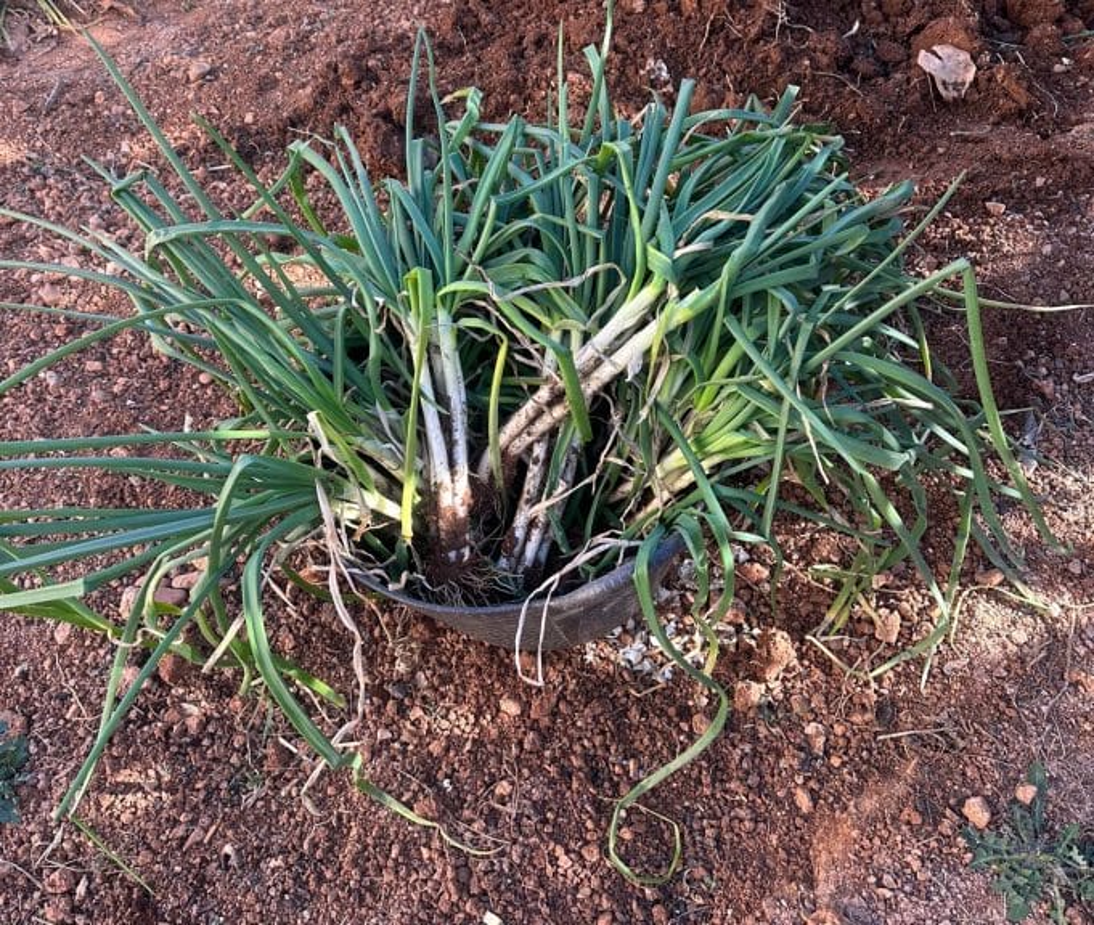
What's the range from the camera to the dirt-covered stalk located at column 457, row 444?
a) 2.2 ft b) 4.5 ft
b

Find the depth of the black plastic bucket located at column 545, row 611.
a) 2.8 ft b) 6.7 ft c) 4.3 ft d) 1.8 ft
c

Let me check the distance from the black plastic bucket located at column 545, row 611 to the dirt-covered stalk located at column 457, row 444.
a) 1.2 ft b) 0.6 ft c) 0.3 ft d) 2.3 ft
b

